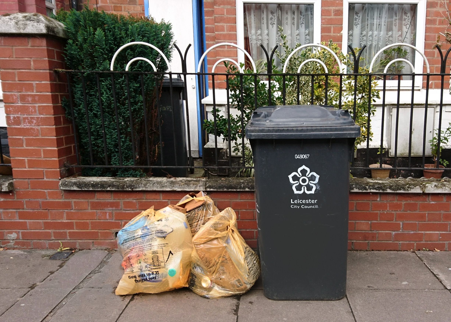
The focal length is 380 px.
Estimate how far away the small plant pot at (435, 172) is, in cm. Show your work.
Endpoints: (423, 171), (443, 171)
True size ≈ 22.7 cm
Apparent size = 443 - 423 = 20 px
Depth = focal length * true size / apparent size = 380 * 22.7 / 20 = 431.3 cm
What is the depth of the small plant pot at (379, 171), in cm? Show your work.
Endpoints: (369, 167), (392, 167)
True size ≈ 25.8 cm
Apparent size = 392 - 369 = 23 px
Depth = focal length * true size / apparent size = 380 * 25.8 / 23 = 426.3 cm
